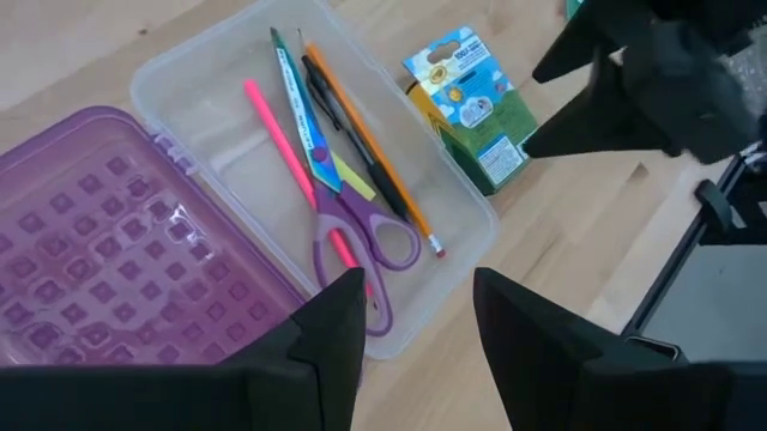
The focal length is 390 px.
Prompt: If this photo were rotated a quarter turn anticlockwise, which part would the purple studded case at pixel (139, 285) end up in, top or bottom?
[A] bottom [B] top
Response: [A]

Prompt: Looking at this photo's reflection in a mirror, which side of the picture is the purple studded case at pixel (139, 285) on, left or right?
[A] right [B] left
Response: [A]

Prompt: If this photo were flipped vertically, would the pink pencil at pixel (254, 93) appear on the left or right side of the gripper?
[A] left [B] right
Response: [A]

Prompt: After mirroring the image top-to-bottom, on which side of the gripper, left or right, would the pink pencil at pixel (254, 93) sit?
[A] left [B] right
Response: [A]

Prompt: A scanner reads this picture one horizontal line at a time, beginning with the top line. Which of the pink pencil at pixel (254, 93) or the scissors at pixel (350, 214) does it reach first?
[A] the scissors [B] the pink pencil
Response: [B]

